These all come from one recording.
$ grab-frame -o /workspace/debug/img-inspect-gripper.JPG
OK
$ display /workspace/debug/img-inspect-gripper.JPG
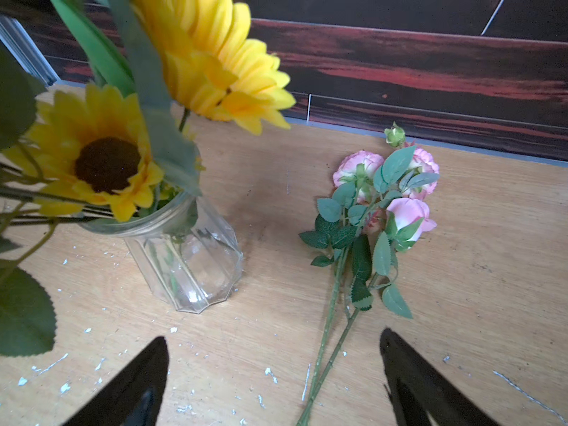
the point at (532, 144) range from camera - 43 centimeters
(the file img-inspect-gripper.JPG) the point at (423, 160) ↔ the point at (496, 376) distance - 24 centimeters
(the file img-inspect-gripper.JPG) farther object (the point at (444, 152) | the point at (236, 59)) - the point at (444, 152)
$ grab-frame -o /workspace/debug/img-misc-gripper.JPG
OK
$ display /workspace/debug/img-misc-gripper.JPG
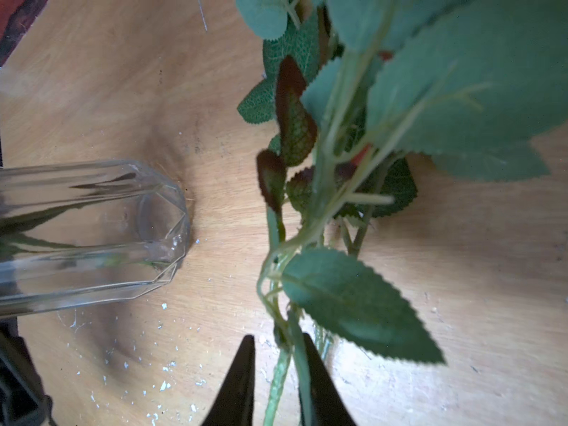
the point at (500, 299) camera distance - 11 centimeters
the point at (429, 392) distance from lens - 13 centimeters
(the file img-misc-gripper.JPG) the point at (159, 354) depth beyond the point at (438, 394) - 11 centimeters
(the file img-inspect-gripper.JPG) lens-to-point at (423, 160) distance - 34 centimeters
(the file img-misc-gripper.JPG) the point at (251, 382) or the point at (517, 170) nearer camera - the point at (251, 382)
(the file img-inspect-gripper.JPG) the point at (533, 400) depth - 25 centimeters
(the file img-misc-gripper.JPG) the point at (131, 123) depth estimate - 24 centimeters
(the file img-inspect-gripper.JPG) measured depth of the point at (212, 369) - 26 centimeters
